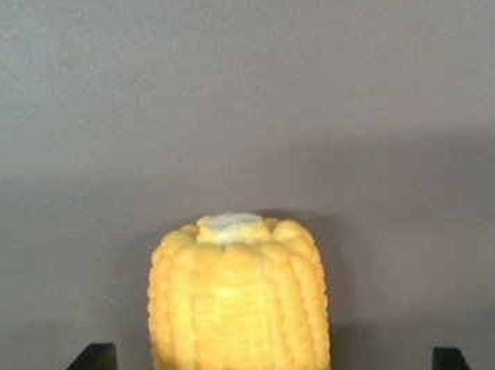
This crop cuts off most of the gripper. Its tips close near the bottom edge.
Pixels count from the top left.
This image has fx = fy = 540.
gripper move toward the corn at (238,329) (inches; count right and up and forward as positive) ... (0, 1, -1)
